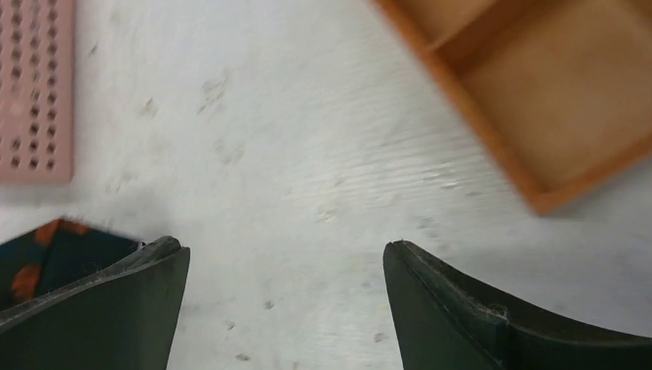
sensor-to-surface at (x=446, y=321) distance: 3.7 in
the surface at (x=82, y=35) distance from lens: 15.1 in
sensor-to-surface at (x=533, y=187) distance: 9.0 in
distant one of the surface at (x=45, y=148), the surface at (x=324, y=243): the surface at (x=45, y=148)
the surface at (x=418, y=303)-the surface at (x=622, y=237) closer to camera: the surface at (x=418, y=303)
